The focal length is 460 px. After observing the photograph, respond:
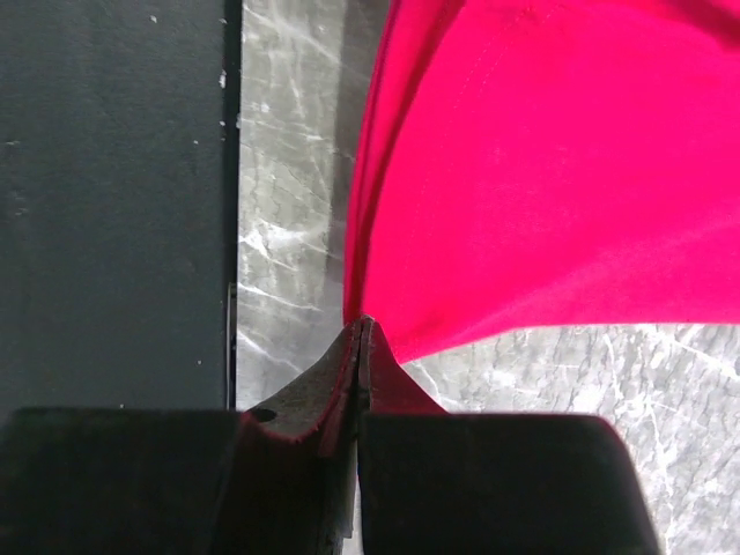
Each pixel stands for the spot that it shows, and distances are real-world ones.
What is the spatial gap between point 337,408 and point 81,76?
0.406ft

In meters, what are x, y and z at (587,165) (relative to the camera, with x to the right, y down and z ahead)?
(0.077, -0.040, 0.167)

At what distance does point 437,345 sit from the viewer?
0.191m

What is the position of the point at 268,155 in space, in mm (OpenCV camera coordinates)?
(-37, -40, 153)

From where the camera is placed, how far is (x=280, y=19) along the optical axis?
0.137 m

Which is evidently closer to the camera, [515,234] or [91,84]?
[91,84]

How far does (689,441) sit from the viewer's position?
265 mm

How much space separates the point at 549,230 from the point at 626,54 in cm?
6.4

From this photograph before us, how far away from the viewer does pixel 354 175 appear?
15.9 centimetres

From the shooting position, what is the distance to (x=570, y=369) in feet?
0.725

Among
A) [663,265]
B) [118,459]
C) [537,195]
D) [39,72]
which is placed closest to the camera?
[118,459]

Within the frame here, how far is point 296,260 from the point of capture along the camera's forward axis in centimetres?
17.0

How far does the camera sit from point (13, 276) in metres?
0.149

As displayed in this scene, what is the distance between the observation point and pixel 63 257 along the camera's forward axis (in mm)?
150

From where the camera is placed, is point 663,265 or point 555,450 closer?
point 555,450

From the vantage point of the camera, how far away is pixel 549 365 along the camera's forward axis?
218 millimetres

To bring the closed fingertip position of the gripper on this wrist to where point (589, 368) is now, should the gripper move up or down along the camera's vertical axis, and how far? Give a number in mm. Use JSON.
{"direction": "down", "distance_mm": 27}

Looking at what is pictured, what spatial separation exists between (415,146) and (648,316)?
0.453ft

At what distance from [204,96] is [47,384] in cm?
12.2

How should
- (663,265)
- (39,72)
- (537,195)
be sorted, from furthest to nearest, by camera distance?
(663,265) > (537,195) > (39,72)

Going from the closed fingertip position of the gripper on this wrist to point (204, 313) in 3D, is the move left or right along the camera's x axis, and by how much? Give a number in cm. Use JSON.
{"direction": "left", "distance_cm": 6.1}

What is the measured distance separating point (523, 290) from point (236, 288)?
112 mm

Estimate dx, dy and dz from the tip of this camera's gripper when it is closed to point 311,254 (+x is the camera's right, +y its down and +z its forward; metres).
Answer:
(-0.020, -0.026, 0.021)

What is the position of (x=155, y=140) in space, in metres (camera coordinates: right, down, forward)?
(-0.070, -0.043, 0.142)

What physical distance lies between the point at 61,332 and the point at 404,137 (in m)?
0.139

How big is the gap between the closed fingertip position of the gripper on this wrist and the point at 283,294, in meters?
0.042
